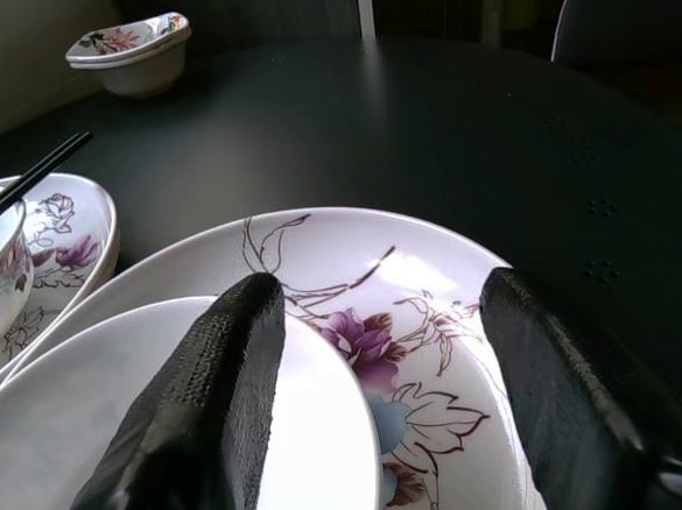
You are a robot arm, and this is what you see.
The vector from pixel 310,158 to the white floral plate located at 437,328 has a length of 19.5 centimetres.
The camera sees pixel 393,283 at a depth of 19.5 centimetres.
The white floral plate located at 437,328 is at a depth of 17.6 centimetres.
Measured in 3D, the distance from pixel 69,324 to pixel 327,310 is 10.2 centimetres.
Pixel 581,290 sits 20.2 centimetres from the camera.
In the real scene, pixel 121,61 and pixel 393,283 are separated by 41.0 centimetres, point to point.
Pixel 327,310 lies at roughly 19.8 centimetres from the camera.
